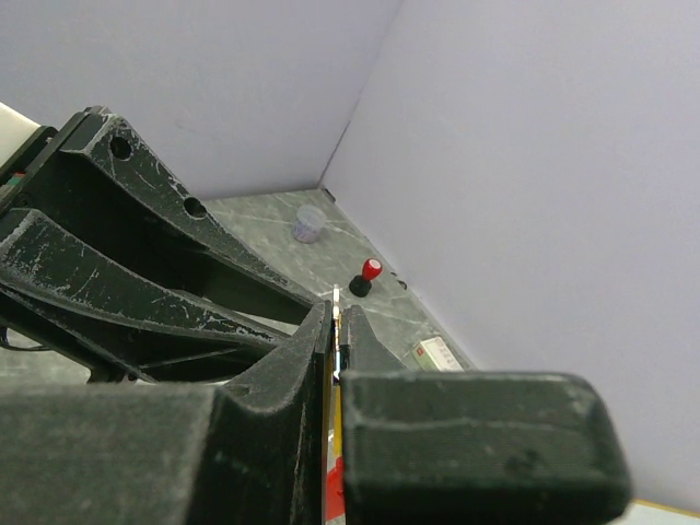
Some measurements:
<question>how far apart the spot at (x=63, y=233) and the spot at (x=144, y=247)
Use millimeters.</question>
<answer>~36 millimeters</answer>
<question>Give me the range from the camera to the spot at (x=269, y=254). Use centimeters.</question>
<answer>~80.5 centimeters</answer>
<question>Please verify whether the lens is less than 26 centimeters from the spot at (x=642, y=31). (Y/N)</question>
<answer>N</answer>
